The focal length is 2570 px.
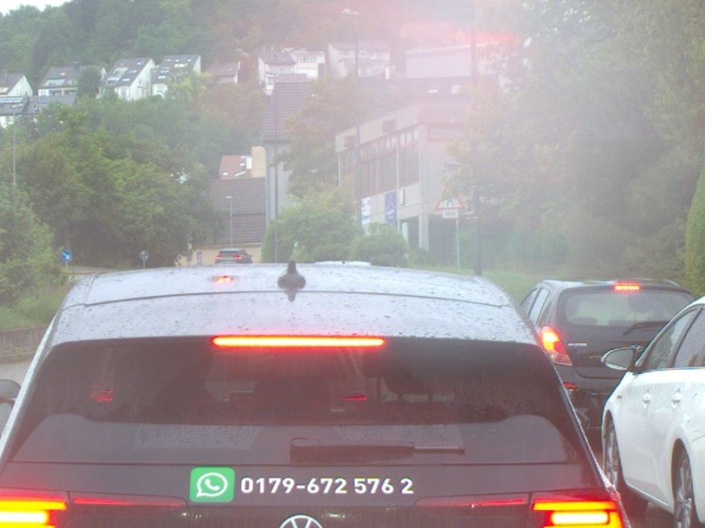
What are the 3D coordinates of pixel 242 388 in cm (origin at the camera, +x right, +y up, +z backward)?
(-25, -28, -582)

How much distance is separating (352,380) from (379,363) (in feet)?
0.54

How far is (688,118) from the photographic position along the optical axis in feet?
148

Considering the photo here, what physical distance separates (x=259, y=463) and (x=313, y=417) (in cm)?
17

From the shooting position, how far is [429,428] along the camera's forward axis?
580 cm

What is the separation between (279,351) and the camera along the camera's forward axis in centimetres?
580

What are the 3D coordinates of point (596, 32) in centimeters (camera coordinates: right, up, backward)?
(547, 515, -5798)

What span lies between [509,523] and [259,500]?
0.58 meters

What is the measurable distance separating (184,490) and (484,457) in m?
0.68

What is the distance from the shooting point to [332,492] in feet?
19.0

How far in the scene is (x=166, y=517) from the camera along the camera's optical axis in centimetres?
573

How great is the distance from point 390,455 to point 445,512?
229 millimetres

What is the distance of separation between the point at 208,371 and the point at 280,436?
230mm

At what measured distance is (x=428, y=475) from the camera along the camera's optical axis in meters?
5.77

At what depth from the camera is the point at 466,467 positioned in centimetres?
580

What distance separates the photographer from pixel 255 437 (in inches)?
230

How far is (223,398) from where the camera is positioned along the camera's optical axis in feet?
19.0

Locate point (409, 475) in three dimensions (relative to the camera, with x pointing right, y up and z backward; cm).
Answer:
(13, -47, -578)
